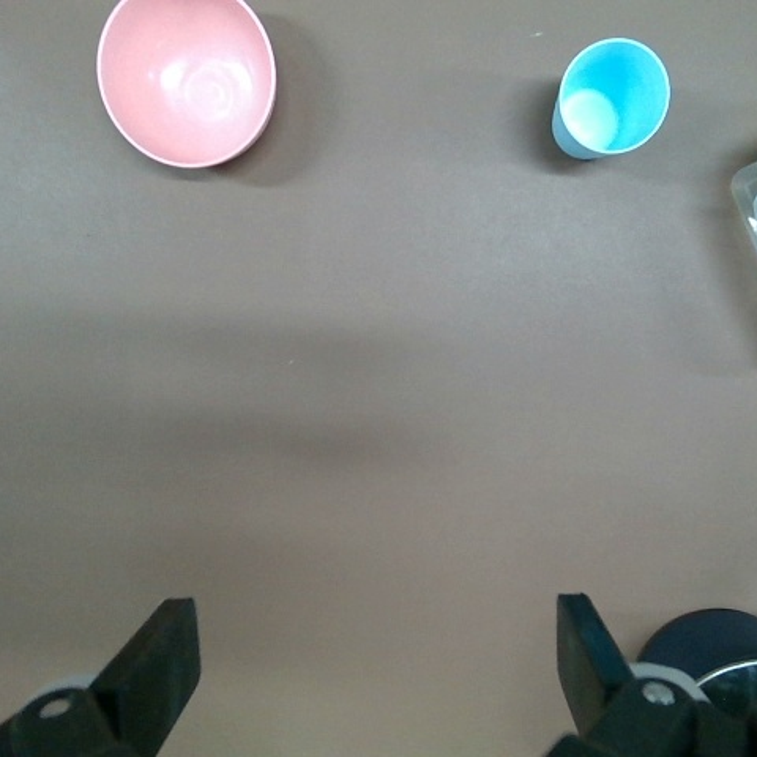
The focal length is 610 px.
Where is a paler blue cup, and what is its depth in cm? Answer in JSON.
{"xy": [614, 95], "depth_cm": 48.4}
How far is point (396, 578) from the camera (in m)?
0.576
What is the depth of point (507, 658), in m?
0.589
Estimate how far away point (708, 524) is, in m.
0.561
